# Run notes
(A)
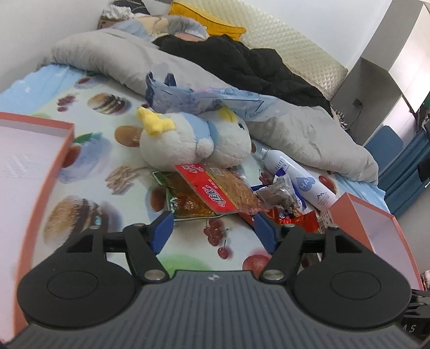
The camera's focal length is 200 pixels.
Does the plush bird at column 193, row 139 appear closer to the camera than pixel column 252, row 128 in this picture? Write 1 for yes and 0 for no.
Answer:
1
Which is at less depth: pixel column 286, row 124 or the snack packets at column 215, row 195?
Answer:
The snack packets at column 215, row 195
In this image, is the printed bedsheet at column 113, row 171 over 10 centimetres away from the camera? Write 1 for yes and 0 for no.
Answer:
1
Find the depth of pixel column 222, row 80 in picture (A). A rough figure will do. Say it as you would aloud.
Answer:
Fifty-nine centimetres
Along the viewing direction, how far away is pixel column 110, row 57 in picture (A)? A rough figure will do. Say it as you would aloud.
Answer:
Forty-two centimetres
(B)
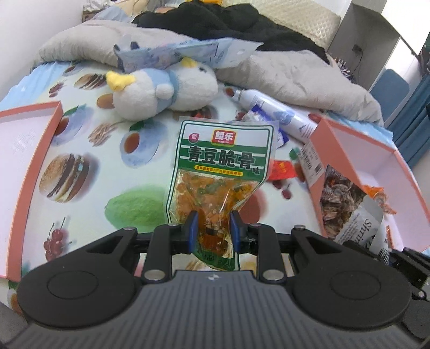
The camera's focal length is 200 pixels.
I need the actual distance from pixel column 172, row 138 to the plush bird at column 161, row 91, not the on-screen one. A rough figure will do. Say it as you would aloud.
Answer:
Nine centimetres
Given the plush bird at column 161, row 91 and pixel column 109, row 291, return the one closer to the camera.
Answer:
Pixel column 109, row 291
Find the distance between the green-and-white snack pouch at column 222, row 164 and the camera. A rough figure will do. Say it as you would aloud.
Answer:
Seventeen centimetres
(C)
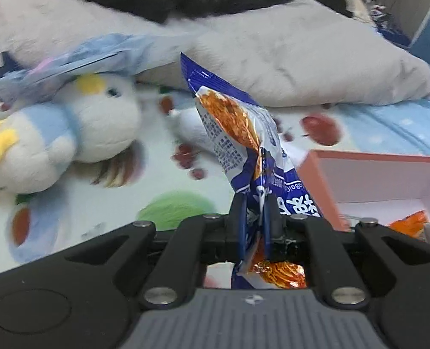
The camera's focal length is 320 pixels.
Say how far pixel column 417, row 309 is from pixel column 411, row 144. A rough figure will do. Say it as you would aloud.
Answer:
Seventy-five centimetres
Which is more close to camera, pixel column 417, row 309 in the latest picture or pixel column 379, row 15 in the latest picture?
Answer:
Pixel column 417, row 309 in the latest picture
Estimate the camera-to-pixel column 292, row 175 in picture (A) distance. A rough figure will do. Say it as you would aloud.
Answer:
Forty-five centimetres
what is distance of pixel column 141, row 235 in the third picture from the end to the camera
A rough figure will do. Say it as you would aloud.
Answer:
Nine centimetres
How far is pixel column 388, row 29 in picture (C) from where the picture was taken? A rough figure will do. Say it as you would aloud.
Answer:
One hundred sixty-four centimetres
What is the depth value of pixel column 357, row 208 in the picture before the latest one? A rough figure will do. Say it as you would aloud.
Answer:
Sixteen centimetres
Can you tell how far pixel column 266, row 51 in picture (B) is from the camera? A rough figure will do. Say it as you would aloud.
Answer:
Sixty-five centimetres
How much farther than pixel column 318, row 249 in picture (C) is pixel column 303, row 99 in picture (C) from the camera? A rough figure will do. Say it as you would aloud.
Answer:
Fifty-two centimetres
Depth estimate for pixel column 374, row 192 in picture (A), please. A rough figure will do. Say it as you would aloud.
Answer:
Eighty-one centimetres
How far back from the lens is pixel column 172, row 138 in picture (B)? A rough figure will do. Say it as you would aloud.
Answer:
Thirty-seven centimetres
